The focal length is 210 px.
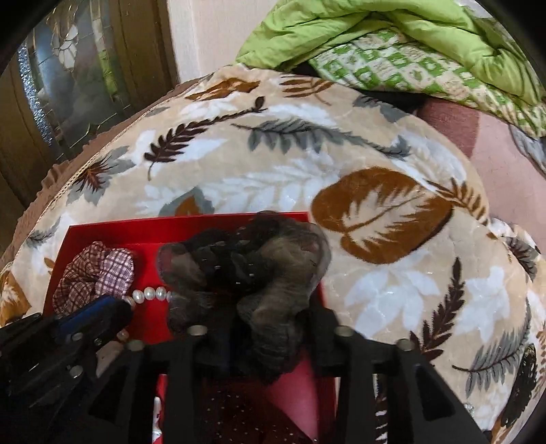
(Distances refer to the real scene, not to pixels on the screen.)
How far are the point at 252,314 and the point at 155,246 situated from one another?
128 mm

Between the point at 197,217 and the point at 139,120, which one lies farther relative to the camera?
the point at 139,120

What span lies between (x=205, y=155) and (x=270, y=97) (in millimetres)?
170

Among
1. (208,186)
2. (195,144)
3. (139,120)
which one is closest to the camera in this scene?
(208,186)

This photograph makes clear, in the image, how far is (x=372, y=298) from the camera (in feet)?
0.491

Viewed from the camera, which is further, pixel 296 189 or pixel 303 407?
pixel 296 189

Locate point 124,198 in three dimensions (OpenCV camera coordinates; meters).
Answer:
(-0.179, -0.047, 0.210)

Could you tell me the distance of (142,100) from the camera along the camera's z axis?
22.60 inches

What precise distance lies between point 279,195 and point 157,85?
82.0 centimetres

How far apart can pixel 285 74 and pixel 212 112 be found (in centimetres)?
16.3

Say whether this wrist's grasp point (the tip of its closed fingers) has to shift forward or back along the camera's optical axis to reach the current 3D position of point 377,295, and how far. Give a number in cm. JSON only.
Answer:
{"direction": "forward", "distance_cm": 2.2}

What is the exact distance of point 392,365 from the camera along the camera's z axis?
61mm

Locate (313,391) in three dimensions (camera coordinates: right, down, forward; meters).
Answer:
(0.030, 0.106, 0.113)

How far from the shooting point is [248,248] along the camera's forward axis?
0.360 ft

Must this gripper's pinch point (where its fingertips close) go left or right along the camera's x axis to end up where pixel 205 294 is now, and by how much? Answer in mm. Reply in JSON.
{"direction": "left", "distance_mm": 33}

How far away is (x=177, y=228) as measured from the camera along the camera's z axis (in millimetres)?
158

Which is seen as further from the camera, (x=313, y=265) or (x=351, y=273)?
(x=351, y=273)

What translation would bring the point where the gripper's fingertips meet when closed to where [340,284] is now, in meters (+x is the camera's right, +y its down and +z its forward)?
(0.056, 0.001, 0.028)

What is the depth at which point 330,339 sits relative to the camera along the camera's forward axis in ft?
0.243

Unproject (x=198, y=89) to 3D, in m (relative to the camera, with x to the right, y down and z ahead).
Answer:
(-0.152, -0.314, 0.347)

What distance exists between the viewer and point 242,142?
24.0 cm

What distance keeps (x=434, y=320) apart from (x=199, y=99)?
47.7 cm

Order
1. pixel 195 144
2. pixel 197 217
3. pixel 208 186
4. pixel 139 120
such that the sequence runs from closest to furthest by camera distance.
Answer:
pixel 197 217 < pixel 208 186 < pixel 195 144 < pixel 139 120

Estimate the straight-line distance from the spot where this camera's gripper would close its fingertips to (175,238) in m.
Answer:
0.097

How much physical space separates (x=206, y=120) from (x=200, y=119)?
0.042 ft

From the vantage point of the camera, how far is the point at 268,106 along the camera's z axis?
11.17 inches

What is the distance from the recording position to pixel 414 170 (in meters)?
0.217
